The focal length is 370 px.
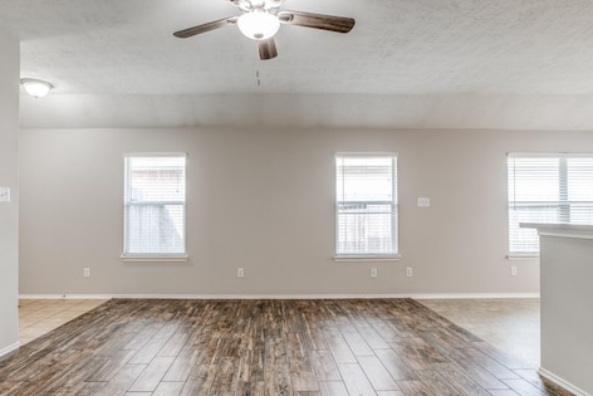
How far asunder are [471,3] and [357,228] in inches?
126

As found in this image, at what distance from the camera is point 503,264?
558 cm

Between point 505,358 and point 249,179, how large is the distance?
3.52m

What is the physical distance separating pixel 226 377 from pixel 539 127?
5.50m

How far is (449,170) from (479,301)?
6.06ft

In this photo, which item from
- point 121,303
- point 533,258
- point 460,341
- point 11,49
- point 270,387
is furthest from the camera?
point 533,258

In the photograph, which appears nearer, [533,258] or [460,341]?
[460,341]

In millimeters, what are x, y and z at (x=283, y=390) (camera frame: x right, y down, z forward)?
(-94, 1255, 2413)

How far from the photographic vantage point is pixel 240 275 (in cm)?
517

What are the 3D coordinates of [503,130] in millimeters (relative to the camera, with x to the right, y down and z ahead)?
(2940, -972, 5633)

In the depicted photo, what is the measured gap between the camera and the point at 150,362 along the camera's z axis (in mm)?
2815

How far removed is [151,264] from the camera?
5.07 meters

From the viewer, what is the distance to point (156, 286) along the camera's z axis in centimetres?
507

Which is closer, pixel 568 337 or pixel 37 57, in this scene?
pixel 568 337

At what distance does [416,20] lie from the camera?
120 inches

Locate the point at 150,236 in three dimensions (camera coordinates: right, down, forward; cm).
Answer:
(-209, 55, 513)

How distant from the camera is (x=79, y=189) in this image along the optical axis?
505 cm

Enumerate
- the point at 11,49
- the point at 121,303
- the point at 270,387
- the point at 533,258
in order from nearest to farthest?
1. the point at 270,387
2. the point at 11,49
3. the point at 121,303
4. the point at 533,258

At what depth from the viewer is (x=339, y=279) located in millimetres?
5288

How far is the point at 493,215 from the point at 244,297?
374 cm

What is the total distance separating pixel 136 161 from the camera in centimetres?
518

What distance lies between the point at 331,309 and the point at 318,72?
2.79 meters

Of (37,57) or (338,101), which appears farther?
(338,101)
